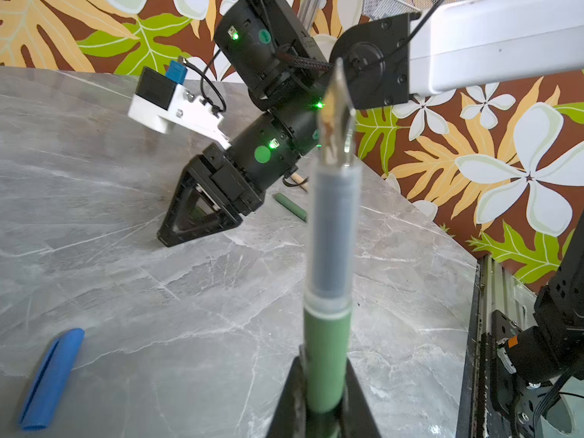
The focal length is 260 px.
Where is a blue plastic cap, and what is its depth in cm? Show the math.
Pixel: (51, 377)
Endpoints: (37, 373), (65, 384)
Apparent size = sqrt((65 - 37)^2 + (384 - 373)^2) = 30 px
True size: about 2.1 cm
Distance = focal length * true size / apparent size = 260 * 2.1 / 30 = 18.2 cm
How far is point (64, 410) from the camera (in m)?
0.17
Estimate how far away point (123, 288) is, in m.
0.23
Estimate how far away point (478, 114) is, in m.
0.56
